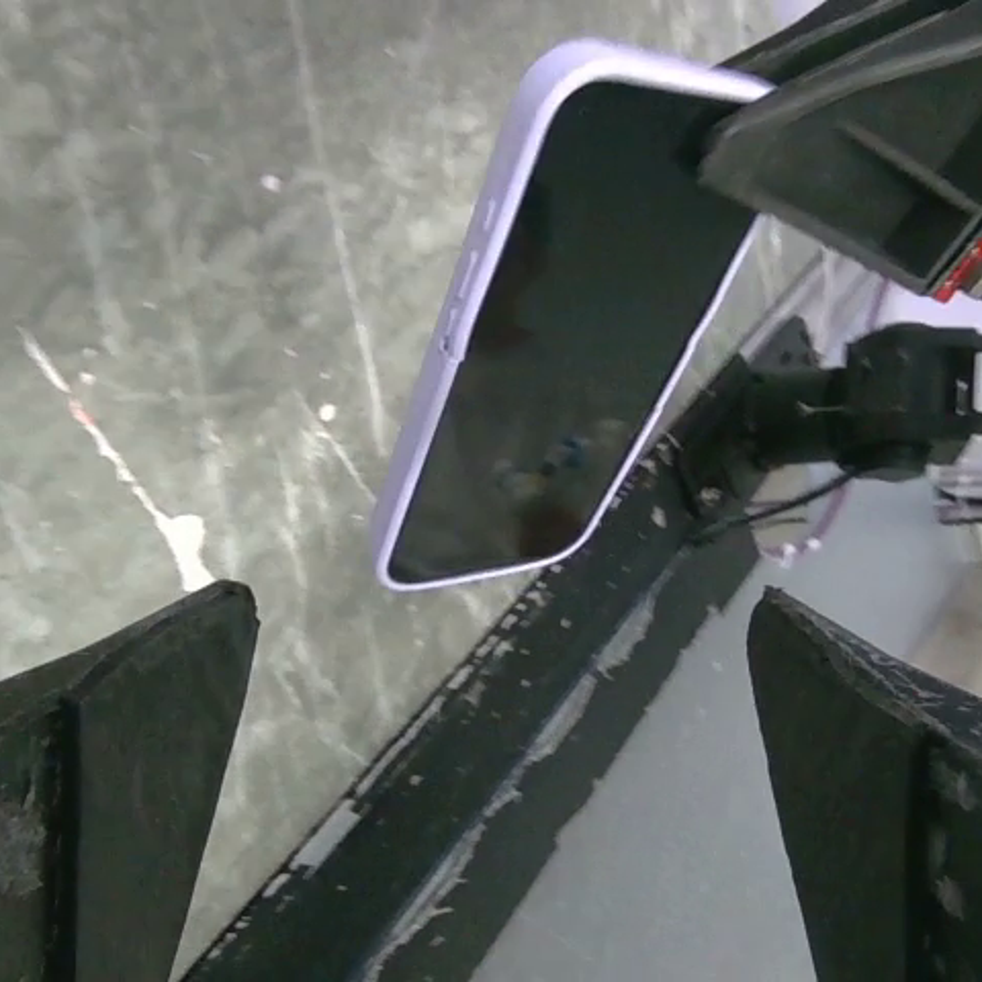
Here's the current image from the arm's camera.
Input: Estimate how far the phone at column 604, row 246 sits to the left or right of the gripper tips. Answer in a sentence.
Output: The left/right displacement of the phone relative to the tool tip is 0.020 meters to the right.
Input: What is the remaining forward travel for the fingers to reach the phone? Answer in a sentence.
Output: Projected onto the approach axis, the distance from the fingertips to the phone comes to 0.080 meters.
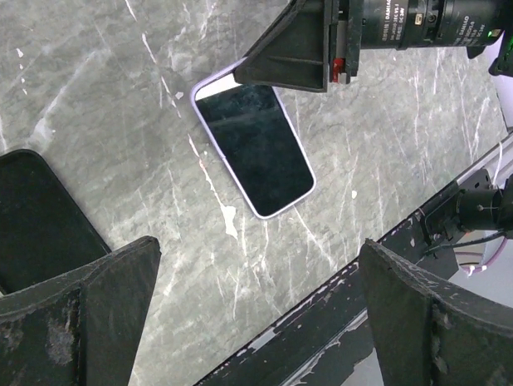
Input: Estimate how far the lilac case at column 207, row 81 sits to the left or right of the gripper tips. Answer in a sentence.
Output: The left/right displacement of the lilac case at column 207, row 81 relative to the tool tip is 0.061 meters to the left.
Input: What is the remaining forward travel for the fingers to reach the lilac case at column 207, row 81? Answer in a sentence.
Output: Projected onto the approach axis, the distance from the fingertips to the lilac case at column 207, row 81 comes to 0.242 meters.
